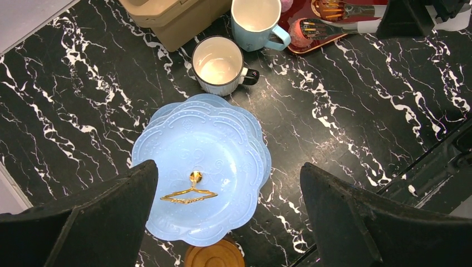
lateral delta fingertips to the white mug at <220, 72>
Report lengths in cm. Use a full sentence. The sideways correction needed to align the end effector with the white mug at <220, 72> is 1.6 cm left.
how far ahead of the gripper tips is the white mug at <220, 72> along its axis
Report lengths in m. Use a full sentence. Projected onto the approach axis, the distance from the fingertips to the white mug at <220, 72> comes to 0.261 m.
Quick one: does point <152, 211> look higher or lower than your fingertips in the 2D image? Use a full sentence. In the 2D image, point <152, 211> appears lower than the fingertips.
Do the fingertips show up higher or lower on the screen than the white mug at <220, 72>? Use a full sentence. In the photo, the fingertips appear lower than the white mug at <220, 72>.
